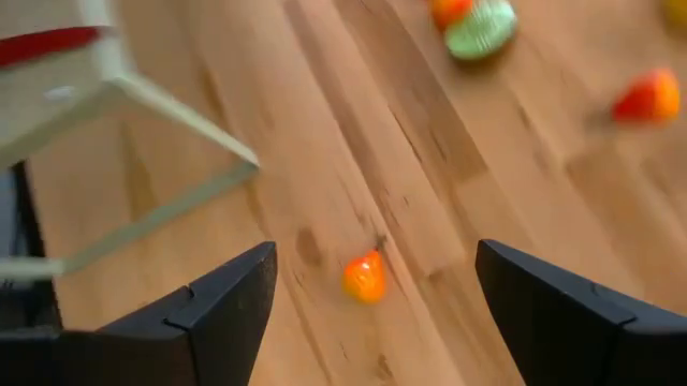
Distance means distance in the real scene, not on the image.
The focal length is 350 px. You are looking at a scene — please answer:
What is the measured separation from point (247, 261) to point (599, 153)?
0.259m

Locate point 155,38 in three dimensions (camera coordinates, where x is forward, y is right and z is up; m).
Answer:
(0.355, -0.201, 0.160)

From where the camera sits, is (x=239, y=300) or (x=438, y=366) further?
(x=438, y=366)

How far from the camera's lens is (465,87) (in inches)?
10.74

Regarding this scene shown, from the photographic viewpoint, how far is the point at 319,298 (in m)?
0.271

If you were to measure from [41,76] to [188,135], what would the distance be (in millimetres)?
158

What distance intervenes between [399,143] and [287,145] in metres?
0.096

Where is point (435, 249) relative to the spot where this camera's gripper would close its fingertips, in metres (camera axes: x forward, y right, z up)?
(0.149, 0.052, -0.023)

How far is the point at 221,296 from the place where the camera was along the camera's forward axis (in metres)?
0.068

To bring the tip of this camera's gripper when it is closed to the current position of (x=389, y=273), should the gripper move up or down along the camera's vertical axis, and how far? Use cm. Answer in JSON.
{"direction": "down", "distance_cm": 4.3}

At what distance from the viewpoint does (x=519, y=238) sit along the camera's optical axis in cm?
24.6

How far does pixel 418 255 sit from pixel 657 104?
0.182 m

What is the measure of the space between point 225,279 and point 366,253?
0.652 feet

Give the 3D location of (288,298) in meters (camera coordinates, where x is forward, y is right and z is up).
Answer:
(0.277, -0.049, -0.084)

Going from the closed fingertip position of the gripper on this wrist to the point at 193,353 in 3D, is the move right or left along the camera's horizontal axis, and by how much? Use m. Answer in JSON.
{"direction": "left", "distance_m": 0.037}

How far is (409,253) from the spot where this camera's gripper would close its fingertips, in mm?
159

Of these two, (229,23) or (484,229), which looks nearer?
(484,229)

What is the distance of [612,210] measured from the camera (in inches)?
9.27

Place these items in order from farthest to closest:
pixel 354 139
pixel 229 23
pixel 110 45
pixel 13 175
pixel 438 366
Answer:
pixel 13 175
pixel 229 23
pixel 354 139
pixel 438 366
pixel 110 45

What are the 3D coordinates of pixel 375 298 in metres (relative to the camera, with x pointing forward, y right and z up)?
(0.243, 0.017, -0.074)

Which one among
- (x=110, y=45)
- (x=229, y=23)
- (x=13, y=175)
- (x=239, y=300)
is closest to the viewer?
(x=239, y=300)

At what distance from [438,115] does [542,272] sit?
21.1cm

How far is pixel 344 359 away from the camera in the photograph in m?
0.260

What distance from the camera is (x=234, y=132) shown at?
0.314 meters

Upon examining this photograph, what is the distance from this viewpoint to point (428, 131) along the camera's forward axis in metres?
0.274

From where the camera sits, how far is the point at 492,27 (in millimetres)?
239

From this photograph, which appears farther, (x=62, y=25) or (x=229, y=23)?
(x=229, y=23)
